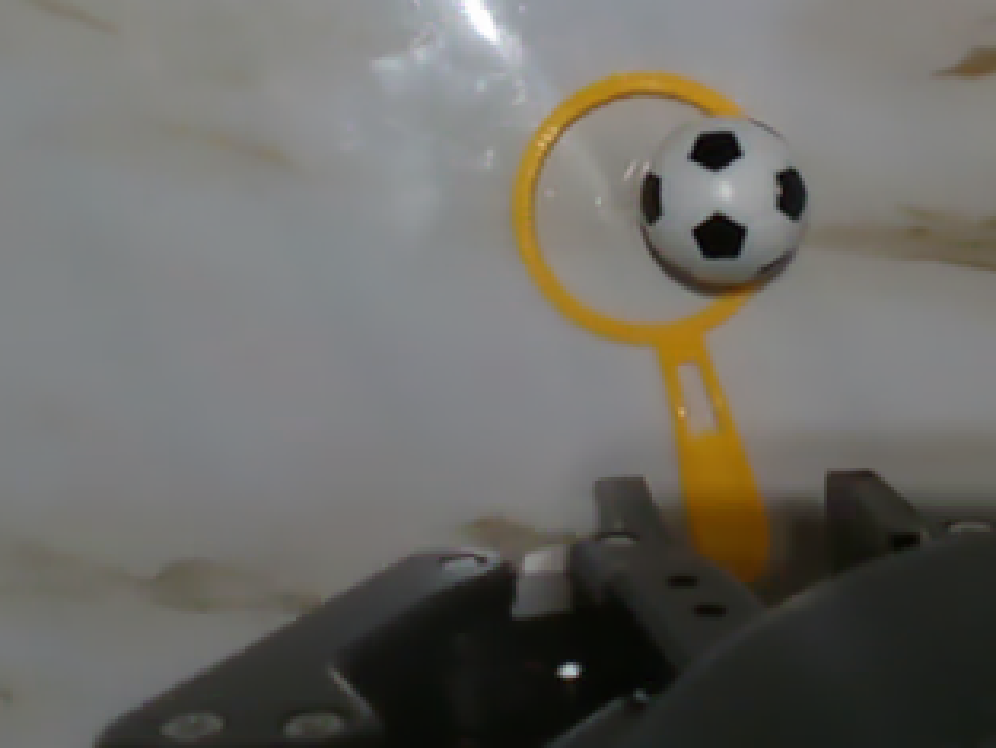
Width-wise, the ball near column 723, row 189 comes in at 3.3 centimetres.
